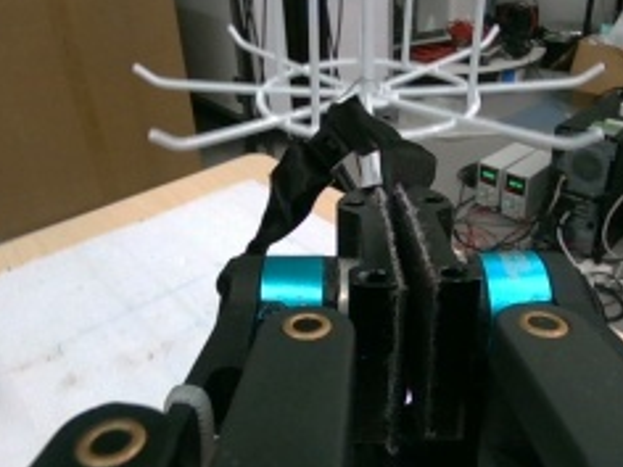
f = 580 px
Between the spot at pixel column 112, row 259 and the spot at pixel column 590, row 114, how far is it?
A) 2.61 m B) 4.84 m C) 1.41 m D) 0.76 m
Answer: C
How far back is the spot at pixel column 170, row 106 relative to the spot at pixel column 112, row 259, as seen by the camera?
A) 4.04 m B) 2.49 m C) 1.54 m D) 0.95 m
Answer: C
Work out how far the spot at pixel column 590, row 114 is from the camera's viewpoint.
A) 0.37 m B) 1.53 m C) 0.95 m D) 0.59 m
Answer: B
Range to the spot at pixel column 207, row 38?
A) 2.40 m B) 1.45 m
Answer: A
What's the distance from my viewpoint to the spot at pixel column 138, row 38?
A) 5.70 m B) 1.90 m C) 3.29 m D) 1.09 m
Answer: B
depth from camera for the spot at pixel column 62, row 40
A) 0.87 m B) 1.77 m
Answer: B
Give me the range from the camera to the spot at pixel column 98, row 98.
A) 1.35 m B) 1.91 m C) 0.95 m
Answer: B
